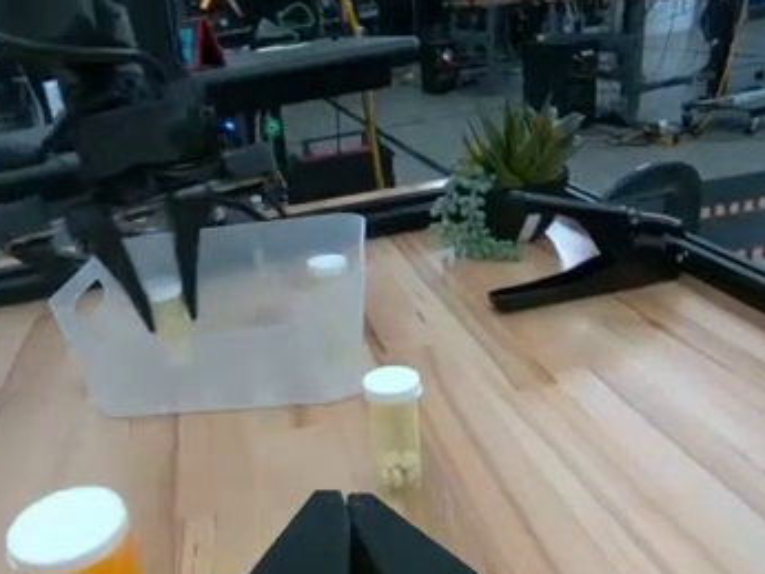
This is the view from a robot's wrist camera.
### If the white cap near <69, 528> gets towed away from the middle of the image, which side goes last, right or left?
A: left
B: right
B

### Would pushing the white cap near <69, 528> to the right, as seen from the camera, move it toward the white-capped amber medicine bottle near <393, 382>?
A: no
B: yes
B

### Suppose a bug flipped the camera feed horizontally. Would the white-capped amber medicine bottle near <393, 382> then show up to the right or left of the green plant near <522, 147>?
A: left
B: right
B

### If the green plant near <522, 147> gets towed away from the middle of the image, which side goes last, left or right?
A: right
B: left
B

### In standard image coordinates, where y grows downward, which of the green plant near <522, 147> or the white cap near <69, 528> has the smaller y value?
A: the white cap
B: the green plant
B

